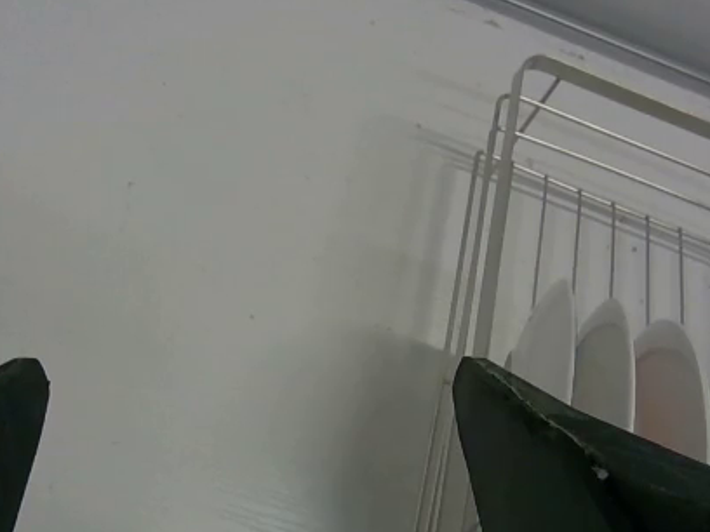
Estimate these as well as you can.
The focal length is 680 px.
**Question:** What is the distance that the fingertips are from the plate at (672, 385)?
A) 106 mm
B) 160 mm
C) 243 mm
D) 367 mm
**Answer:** C) 243 mm

